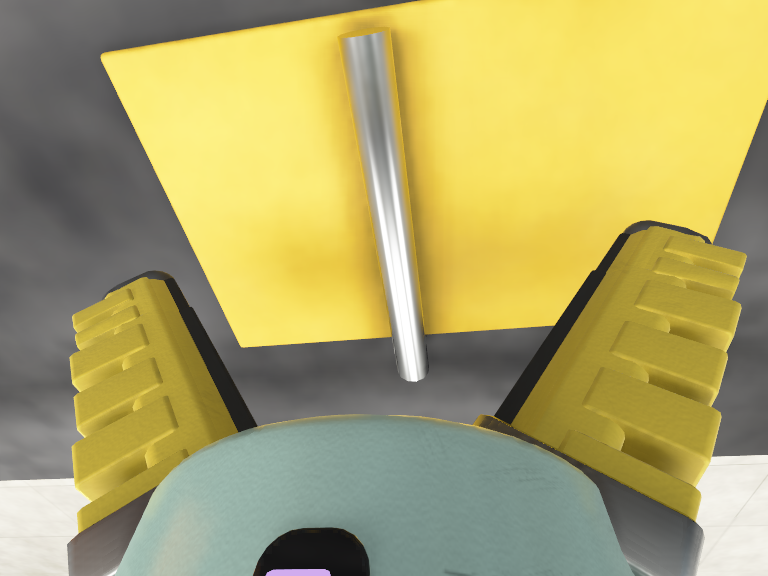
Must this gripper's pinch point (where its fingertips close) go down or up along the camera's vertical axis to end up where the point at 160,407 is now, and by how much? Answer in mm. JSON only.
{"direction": "down", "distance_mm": 19}

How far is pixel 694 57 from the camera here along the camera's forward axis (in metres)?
0.14

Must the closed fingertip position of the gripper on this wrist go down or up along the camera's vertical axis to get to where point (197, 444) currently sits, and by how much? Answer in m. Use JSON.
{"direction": "down", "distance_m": 0.023}

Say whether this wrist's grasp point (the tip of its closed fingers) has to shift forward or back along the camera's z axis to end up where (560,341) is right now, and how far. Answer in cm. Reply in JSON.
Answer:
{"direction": "back", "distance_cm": 4.2}

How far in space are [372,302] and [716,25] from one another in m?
0.15

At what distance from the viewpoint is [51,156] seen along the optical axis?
169 mm

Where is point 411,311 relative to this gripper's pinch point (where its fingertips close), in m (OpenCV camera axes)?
(0.010, 0.009, 0.067)

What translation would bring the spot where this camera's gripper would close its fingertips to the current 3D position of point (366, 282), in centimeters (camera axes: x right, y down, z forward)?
(-1.0, -0.4, 7.7)

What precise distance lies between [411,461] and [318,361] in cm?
19.9

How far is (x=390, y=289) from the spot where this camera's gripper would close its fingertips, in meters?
0.06

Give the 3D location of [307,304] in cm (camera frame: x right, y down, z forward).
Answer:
(-3.7, 0.8, 20.5)

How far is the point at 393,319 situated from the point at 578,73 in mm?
114

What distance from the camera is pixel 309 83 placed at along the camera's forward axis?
0.14 metres

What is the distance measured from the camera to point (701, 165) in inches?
6.12

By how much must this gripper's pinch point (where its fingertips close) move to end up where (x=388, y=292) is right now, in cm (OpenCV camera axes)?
(0.0, 0.0, 6.2)

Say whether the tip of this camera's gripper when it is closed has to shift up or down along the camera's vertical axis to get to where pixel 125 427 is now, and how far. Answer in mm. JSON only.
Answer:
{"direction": "down", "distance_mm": 22}

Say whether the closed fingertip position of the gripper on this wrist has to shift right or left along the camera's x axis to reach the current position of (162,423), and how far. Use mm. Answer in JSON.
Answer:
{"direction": "left", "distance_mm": 39}

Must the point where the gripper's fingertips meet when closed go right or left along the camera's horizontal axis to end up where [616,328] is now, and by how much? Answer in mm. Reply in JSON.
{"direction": "right", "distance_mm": 38}

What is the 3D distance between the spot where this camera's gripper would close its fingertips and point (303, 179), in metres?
0.07

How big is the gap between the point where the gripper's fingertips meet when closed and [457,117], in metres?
0.07
